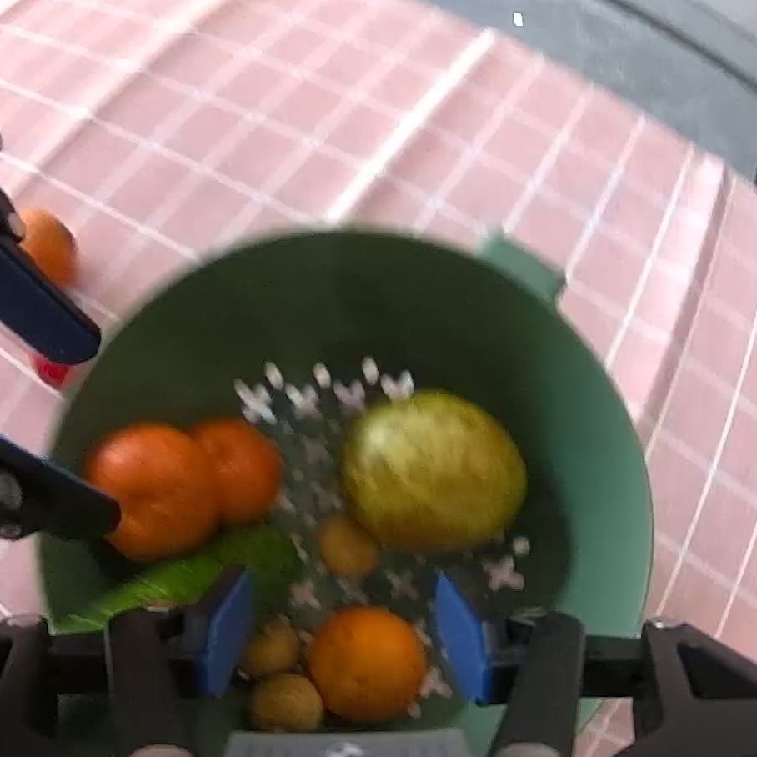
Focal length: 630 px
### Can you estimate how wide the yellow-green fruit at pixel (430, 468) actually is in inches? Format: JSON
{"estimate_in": 2.4}

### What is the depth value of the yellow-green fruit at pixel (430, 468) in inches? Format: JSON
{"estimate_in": 7.9}

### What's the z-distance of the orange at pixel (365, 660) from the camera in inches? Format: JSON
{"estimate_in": 8.1}

